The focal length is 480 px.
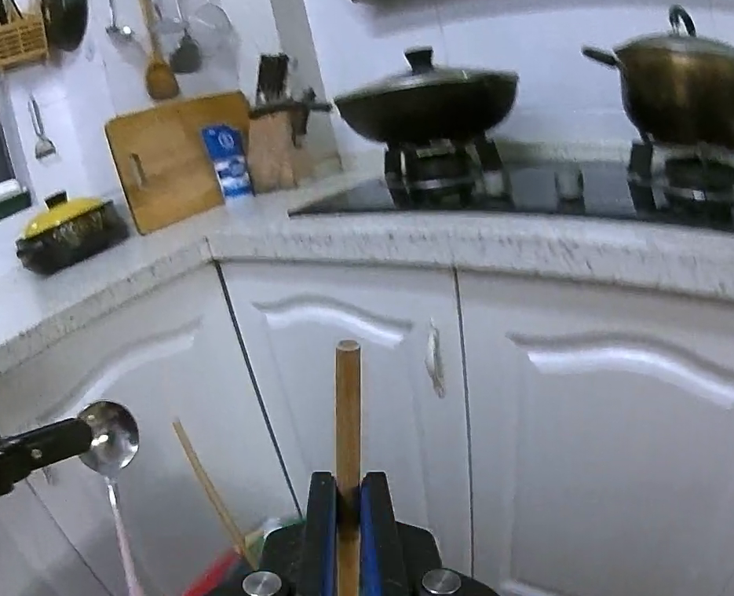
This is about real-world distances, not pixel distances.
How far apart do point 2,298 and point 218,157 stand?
58.8 centimetres

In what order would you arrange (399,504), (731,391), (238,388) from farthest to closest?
(238,388) → (399,504) → (731,391)

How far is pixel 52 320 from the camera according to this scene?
1.870 ft

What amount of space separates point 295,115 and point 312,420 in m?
0.676

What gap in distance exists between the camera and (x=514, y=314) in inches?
21.56

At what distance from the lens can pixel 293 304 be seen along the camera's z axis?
0.763 m

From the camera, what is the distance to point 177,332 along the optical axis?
0.778 meters

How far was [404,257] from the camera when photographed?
0.576m

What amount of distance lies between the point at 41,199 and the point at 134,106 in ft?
1.143

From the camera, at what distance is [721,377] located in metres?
0.416

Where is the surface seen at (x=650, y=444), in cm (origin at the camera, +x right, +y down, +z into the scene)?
(34.5, 16.2, 49.2)

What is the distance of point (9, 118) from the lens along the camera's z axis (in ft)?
3.021

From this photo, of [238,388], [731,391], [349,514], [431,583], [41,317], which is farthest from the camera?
[238,388]

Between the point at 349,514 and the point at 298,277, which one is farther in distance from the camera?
the point at 298,277

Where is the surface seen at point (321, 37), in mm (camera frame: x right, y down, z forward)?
(-108, -700, 1156)

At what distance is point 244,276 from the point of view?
2.640 feet

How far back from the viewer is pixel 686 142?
0.545 metres

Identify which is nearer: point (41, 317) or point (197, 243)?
point (41, 317)

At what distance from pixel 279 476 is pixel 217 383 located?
29.3 centimetres

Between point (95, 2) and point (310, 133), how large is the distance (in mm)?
635

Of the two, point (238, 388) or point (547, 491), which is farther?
point (238, 388)

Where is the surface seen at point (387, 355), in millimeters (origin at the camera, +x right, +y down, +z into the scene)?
(29, 82, 693)

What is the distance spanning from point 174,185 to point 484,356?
80.0 cm
